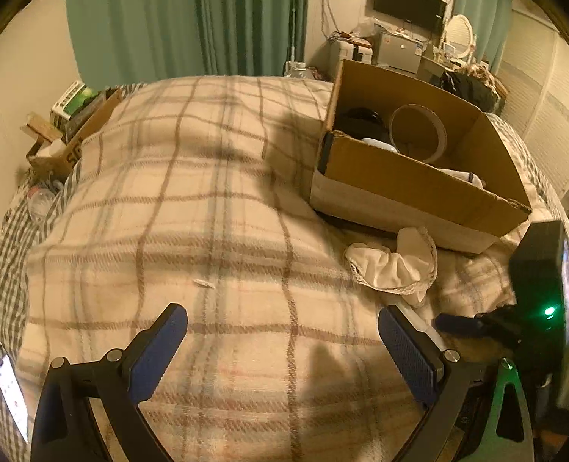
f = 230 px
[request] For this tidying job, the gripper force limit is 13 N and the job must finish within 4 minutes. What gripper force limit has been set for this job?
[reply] The gripper force limit is 13 N.
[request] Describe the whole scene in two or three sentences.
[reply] A plaid cloth in beige and brown covers a wide surface, with an open brown box holding several items and a crumpled pale piece of material lying near it. Dark gripper fingers reach in from the bottom edge, and a black device stands at the right. Green curtains and assorted household items are visible in the background.
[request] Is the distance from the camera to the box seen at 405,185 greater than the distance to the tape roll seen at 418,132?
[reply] Nope.
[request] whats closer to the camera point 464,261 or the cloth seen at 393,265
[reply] The cloth seen at 393,265.
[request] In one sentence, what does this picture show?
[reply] It shows a gripper's view of a plaid-covered surface with an open brown box and a crumpled pale piece of material on it.
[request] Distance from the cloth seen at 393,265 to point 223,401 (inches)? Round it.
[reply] ~6 in.
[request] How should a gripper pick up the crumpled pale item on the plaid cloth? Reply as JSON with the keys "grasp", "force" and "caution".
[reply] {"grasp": "pinch a raised fold from above", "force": "light", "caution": "avoid catching the plaid cloth underneath"}
